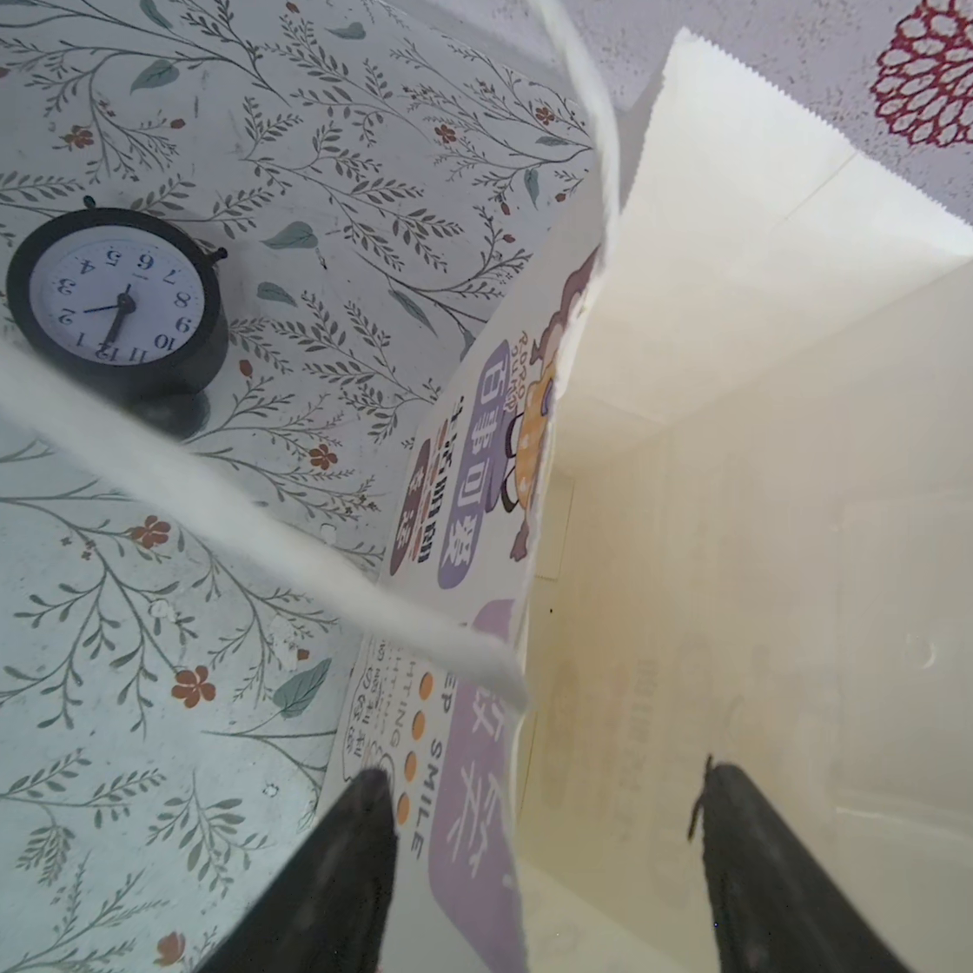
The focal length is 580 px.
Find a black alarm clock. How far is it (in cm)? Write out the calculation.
Pixel: (115, 301)
Edges: (86, 385), (164, 222)
Apparent size = sqrt((164 - 86)**2 + (385 - 222)**2) = 181 px
Physical size ~ 8.8 cm
Distance = focal length * physical size / apparent size = 580 * 8.8 / 181 = 28.2 cm
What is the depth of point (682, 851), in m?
0.197
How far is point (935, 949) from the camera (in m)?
0.126
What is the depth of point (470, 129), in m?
0.441
